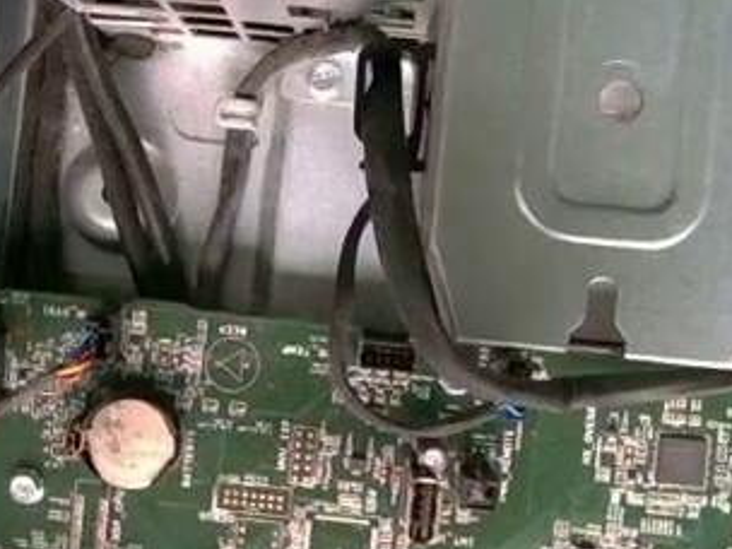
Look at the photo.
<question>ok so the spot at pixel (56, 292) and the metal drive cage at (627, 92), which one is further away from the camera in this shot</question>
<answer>The spot at pixel (56, 292)</answer>
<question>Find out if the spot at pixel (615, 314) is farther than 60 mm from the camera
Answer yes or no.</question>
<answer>Yes</answer>
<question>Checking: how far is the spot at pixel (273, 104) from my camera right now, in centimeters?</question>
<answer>~22.7 cm</answer>
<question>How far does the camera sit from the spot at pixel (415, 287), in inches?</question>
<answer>~5.6 in</answer>
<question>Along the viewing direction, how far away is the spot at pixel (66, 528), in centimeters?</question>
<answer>~21.8 cm</answer>
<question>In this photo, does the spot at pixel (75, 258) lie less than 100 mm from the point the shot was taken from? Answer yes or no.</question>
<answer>No</answer>
